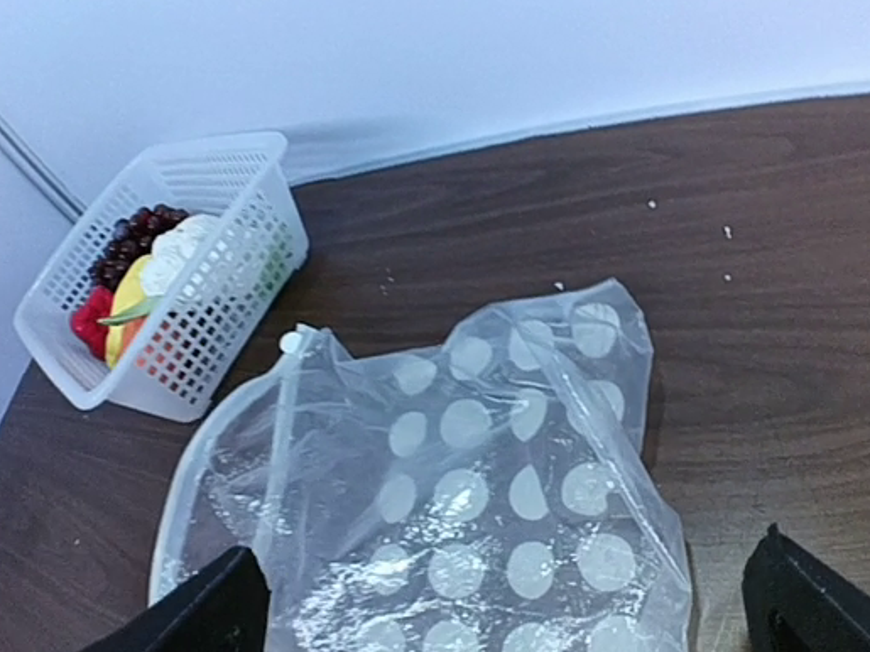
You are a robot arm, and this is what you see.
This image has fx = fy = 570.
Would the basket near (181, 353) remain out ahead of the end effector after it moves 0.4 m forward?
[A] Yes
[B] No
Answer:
B
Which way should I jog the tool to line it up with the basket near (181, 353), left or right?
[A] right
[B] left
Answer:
B
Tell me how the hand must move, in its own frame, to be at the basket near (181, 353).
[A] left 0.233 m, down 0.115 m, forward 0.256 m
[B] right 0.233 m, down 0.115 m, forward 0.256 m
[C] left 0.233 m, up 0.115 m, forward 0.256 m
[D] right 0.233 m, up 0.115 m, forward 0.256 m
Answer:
A
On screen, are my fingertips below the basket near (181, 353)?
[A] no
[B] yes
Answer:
B
